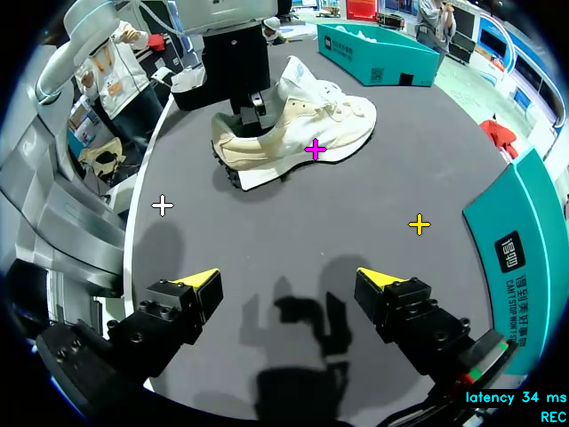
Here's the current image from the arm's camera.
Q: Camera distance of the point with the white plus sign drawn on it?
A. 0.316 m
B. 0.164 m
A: A
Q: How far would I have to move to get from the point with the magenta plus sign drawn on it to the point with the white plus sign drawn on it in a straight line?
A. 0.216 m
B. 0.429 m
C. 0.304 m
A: C
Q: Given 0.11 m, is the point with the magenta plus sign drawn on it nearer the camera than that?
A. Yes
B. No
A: B
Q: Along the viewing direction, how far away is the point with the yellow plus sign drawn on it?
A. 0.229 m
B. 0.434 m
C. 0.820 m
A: A
